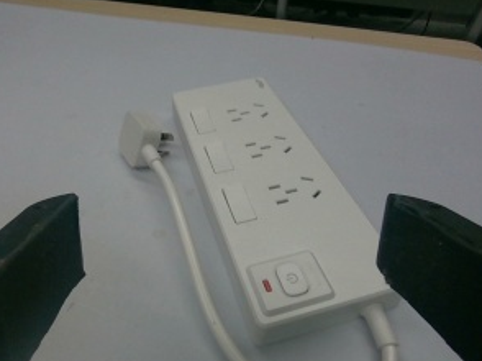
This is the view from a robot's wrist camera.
If the plug were moved to the other side of the white three-outlet power strip, which way would it travel in the picture, right or left? -> right
When the wrist drifts left in the image from above the power button located at (289, 273), is it going toward or away from the plug? -> toward
